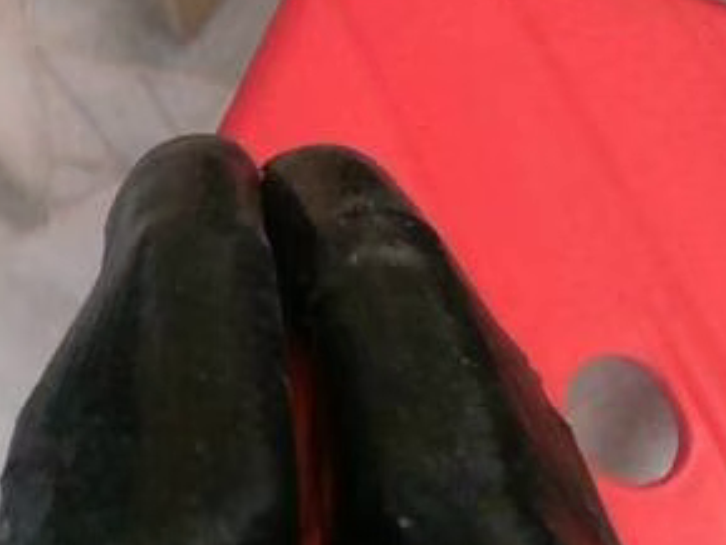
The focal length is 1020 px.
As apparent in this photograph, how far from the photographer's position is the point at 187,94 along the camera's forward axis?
77.8 centimetres

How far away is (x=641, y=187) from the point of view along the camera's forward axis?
0.296 meters

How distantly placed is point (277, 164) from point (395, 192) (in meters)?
0.013

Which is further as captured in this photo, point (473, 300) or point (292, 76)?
point (292, 76)

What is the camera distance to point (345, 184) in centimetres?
8.1

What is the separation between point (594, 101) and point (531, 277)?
0.057 metres

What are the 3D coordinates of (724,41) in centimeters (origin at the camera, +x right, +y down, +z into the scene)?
(10.5, -6.8, 31.0)

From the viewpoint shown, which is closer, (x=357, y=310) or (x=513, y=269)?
(x=357, y=310)

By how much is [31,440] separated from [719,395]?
246 millimetres

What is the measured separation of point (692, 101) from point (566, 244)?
0.191 feet

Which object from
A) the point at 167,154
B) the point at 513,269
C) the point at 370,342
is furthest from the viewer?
the point at 513,269

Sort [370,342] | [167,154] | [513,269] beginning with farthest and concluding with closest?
[513,269] > [167,154] > [370,342]

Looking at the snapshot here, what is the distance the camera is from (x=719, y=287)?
289 mm

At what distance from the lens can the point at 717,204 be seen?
29.6 cm

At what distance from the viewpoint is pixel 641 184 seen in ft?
0.972

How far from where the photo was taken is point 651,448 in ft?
0.906

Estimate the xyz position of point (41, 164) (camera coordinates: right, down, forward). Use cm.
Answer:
(-25.0, -8.3, 75.6)

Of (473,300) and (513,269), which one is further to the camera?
(513,269)

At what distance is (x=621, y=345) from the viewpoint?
0.930 feet

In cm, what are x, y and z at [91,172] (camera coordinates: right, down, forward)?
(-20.9, -7.6, 75.7)

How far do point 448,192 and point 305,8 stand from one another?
0.237ft

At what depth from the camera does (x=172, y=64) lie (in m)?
0.784

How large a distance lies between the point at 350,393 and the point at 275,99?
0.241 meters
